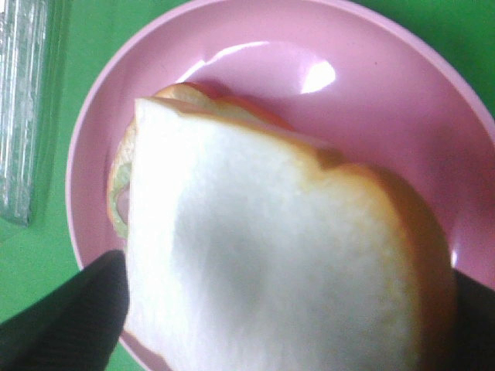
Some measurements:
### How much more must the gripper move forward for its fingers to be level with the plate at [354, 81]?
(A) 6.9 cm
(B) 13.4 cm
(A)

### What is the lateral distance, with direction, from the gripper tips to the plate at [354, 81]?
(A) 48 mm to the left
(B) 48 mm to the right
(B)

